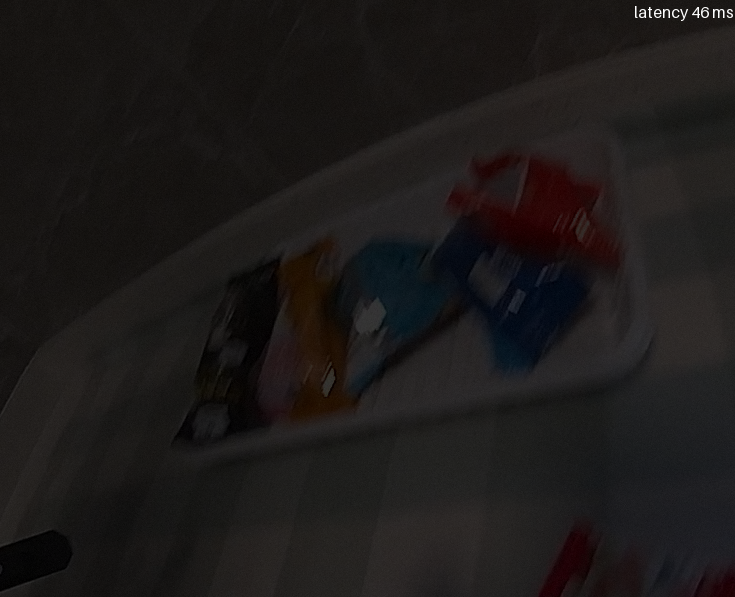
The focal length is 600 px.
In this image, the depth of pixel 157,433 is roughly 44.5 centimeters.
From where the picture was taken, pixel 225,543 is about 30.4 centimeters away.
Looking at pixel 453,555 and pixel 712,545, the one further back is pixel 453,555.
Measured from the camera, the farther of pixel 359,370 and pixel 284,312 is pixel 284,312.
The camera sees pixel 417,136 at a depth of 39.9 centimeters.
